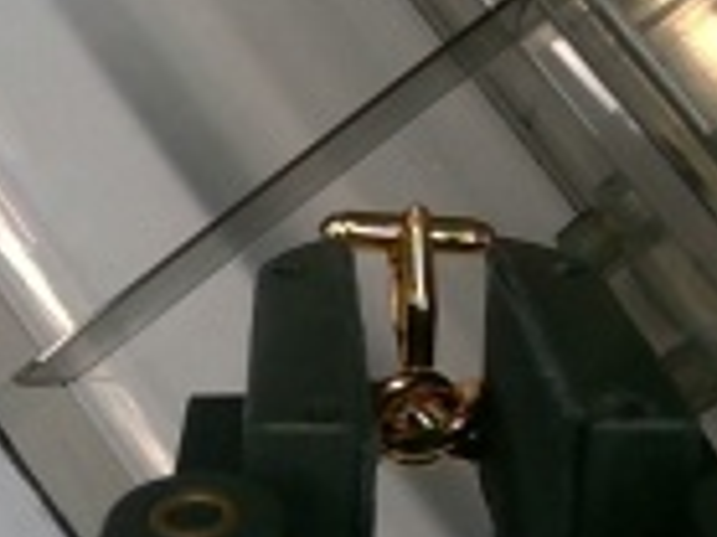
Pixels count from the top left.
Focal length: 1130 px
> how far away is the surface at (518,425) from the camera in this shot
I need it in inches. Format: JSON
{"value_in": 3.3}
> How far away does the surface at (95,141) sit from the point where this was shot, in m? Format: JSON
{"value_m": 0.200}
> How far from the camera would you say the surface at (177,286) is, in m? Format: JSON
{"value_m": 0.115}
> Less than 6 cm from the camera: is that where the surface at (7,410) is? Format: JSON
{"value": false}
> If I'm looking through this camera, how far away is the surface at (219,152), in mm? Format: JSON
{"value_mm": 199}
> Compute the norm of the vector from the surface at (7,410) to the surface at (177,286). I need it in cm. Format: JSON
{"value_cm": 2.1}
